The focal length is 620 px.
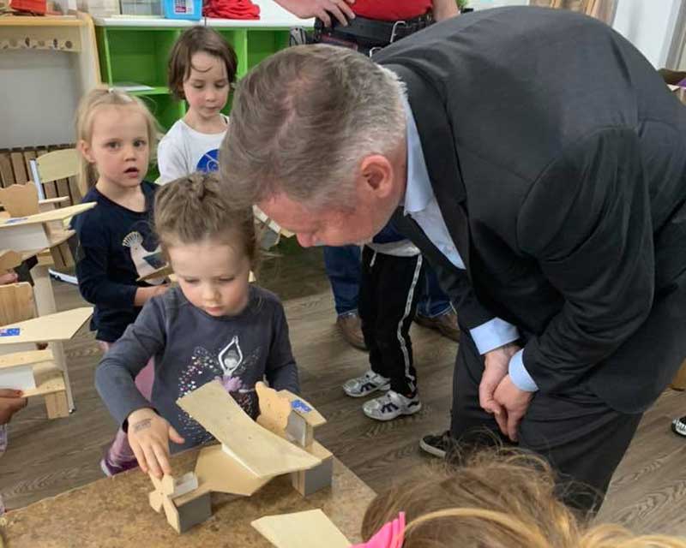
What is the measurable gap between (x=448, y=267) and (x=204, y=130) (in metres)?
1.35

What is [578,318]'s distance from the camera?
3.27ft

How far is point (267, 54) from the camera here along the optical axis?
3914 mm

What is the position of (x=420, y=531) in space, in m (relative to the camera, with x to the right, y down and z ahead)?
(0.06, 0.21, 0.51)

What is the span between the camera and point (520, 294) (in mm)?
1086

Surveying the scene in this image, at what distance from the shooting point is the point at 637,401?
3.65ft

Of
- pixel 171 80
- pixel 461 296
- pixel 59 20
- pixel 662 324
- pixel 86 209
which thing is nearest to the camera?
pixel 662 324

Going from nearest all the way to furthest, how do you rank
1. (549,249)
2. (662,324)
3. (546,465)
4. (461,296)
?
(546,465)
(549,249)
(662,324)
(461,296)

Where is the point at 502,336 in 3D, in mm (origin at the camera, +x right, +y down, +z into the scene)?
(325, 128, 1252)

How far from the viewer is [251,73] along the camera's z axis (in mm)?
860

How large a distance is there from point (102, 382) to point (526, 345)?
777 millimetres

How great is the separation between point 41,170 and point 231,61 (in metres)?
0.80

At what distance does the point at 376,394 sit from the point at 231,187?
1.60 meters

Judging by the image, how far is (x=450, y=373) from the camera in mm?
2553

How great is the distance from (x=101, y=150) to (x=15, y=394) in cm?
80

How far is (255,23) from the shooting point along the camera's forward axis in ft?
11.2

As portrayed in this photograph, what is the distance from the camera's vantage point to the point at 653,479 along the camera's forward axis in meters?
2.02

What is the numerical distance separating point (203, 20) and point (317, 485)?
117 inches

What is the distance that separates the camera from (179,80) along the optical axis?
2.30 meters

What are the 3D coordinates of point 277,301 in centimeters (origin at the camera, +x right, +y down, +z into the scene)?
(-14, 6, 131)

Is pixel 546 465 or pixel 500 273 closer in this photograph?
pixel 546 465

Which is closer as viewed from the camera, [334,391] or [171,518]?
[171,518]

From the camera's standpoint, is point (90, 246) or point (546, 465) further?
point (90, 246)
